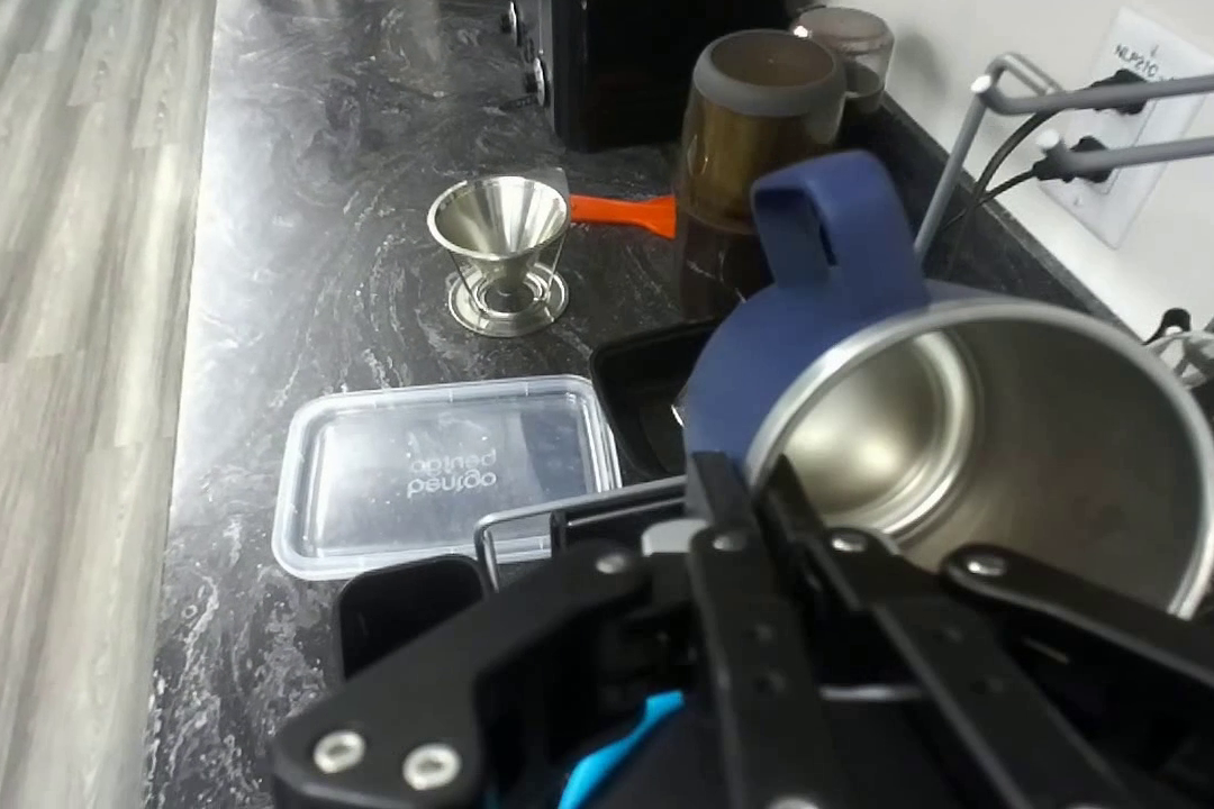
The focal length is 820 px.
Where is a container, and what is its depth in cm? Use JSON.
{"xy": [446, 483], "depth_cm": 54.4}
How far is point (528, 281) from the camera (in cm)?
67.1
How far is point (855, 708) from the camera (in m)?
0.094
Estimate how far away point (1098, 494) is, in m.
0.180
